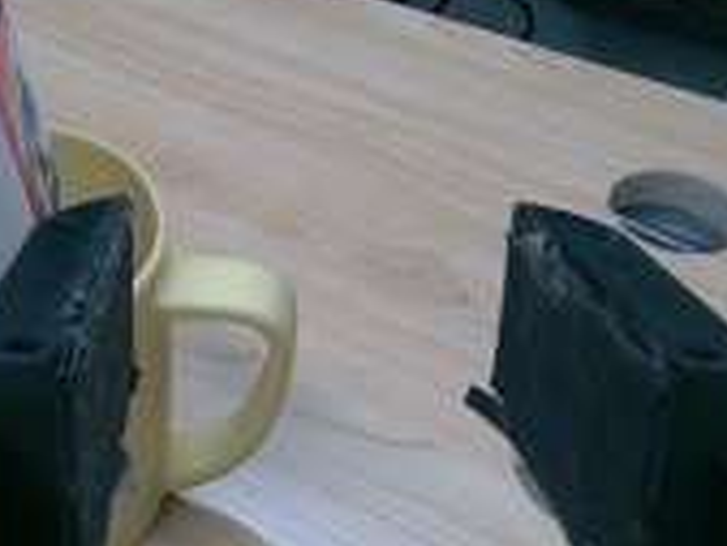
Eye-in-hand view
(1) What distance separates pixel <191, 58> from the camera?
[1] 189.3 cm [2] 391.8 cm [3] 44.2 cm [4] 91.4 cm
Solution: 3
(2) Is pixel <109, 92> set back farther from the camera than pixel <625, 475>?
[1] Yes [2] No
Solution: 1
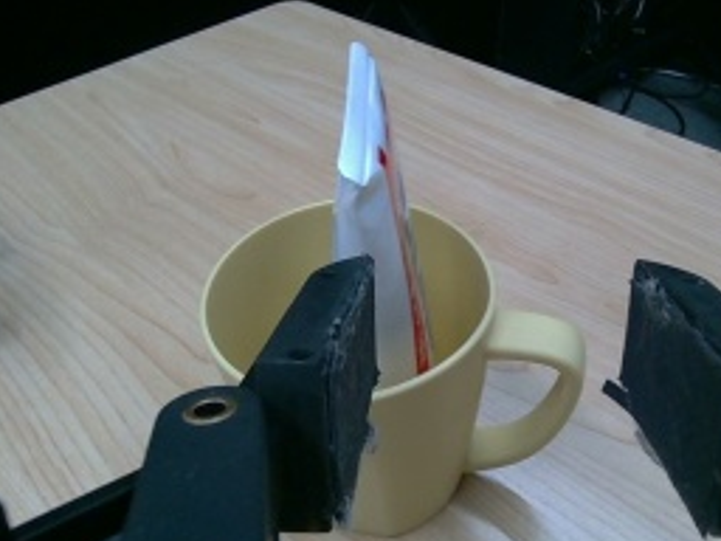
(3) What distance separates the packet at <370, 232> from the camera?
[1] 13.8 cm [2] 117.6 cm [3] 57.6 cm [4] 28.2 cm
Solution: 1
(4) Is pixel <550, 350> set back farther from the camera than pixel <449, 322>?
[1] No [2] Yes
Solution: 1
